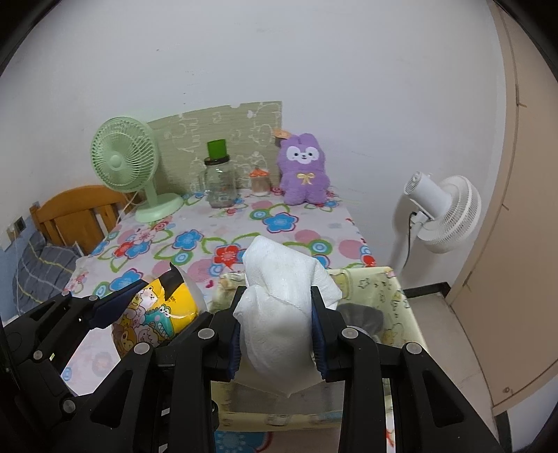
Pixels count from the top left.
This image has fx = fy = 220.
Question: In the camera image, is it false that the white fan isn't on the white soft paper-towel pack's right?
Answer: yes

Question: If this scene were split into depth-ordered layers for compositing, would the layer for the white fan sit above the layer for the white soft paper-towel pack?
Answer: no

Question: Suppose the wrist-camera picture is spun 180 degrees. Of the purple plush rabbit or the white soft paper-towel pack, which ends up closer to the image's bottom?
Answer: the purple plush rabbit

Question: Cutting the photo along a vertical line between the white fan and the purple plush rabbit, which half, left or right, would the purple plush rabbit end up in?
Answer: left

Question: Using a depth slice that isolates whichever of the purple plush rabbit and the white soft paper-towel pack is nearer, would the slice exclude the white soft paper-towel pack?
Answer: no

